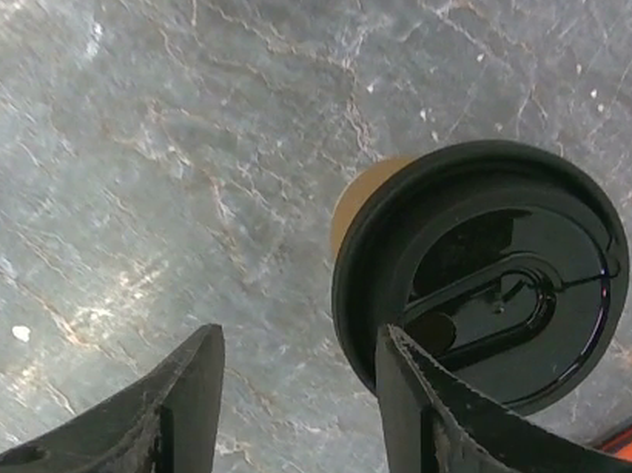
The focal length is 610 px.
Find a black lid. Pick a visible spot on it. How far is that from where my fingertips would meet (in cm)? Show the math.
Where the fingertips would meet: at (299, 341), depth ≈ 14.9 cm
Black lid: at (489, 248), depth ≈ 16.1 cm
Ahead = object depth − fingertip depth = 16.1 − 14.9 = 1.2 cm
Right of the fingertips ≈ 5.1 cm
Down from the fingertips ≈ -2.3 cm
Straight-line distance = √(ahead² + right² + down²) = √(1.2² + 5.1² + (-2.3)²) = 5.7 cm
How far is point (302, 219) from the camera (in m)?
0.259
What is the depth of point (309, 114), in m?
0.248
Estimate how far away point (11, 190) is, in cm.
23.9
